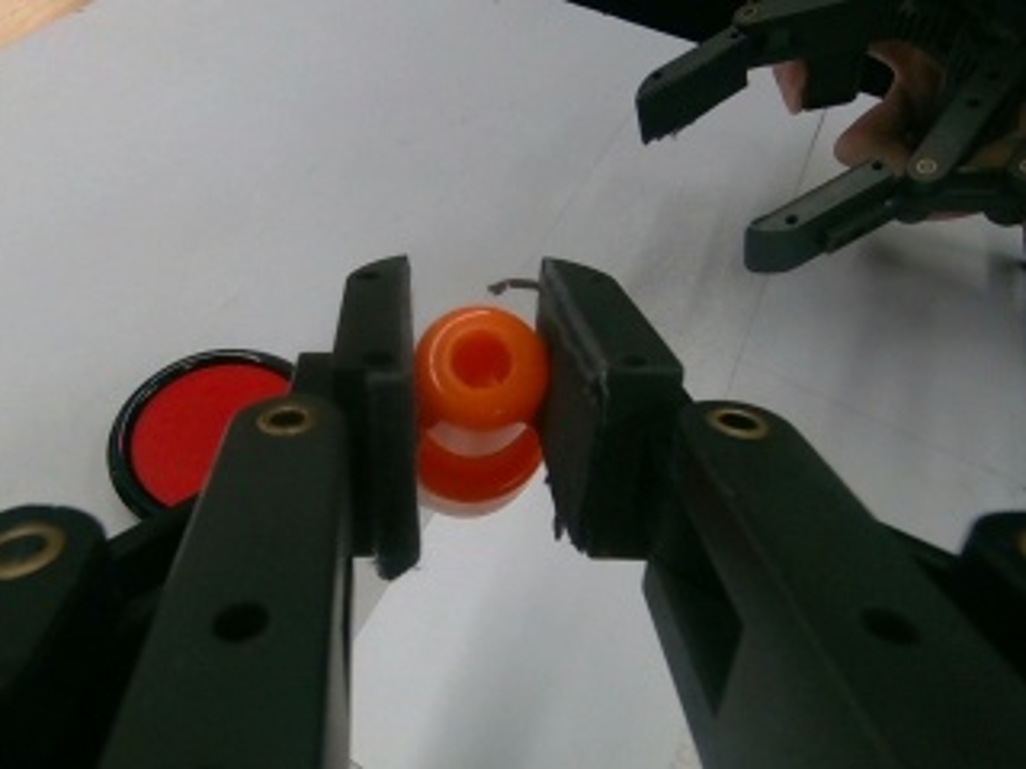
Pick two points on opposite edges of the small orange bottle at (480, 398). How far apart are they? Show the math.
Actual span ≈ 3.3 cm
Edges: (480, 309), (480, 514)
Apparent span = 514 - 309 = 205 px
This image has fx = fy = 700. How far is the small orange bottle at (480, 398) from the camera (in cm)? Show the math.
Depth = focal length × actual span / apparent span = 700 × 3.3 / 205 = 11.3 cm
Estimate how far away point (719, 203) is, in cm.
33.0
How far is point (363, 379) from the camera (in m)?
0.082
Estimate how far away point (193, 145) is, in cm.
32.0
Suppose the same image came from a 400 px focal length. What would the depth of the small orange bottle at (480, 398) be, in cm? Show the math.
Depth = focal length × actual span / apparent span = 400 × 3.3 / 205 = 6.4 cm
